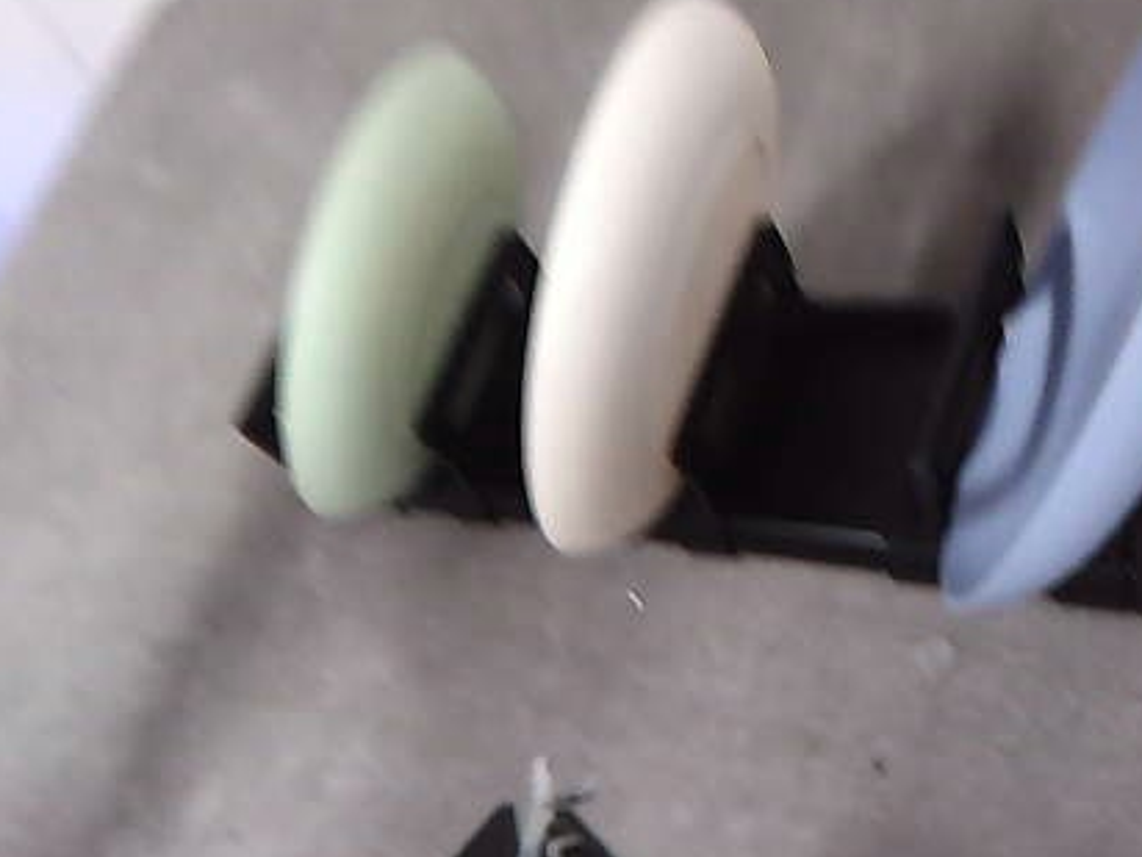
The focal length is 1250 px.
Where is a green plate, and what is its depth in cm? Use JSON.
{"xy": [419, 192], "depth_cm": 46.1}
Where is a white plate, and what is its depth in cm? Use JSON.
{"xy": [661, 212], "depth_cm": 39.3}
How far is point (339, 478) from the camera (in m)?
0.489
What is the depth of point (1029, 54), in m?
0.545
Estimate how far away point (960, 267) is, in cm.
51.5
